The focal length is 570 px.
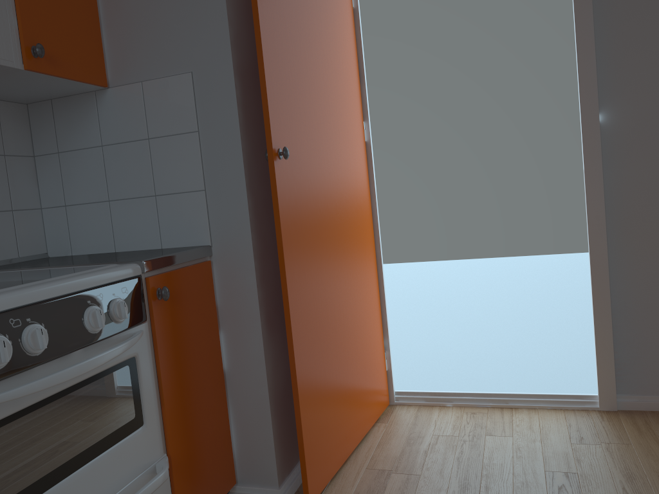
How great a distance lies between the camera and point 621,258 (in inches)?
89.6

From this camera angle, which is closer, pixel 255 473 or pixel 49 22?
pixel 49 22

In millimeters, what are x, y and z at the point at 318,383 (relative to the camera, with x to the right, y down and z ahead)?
(20, 480, 1912)

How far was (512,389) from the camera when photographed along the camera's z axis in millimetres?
5604

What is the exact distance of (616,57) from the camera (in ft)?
7.25

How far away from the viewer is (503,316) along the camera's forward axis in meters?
8.58

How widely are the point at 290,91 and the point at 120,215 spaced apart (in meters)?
0.71

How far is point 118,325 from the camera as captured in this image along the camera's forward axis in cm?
136

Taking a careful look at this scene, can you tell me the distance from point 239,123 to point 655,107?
5.26 ft

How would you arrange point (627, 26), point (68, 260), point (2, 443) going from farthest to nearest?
point (627, 26) → point (68, 260) → point (2, 443)

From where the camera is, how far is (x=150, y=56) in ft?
6.03

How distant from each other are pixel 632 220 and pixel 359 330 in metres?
1.16

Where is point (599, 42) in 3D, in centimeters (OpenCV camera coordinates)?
(112, -77, 222)

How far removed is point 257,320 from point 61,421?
0.72 metres

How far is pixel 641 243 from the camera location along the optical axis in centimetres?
225

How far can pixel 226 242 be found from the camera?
182cm

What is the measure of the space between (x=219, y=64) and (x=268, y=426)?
1.16 m

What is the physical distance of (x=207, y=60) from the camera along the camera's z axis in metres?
1.77

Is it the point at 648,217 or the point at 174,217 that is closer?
the point at 174,217

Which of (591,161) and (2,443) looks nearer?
(2,443)

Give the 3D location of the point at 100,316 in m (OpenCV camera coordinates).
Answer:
(-0.47, 0.17, 1.28)

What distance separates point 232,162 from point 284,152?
0.57ft

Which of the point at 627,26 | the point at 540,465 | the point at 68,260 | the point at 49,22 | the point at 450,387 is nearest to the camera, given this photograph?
the point at 49,22
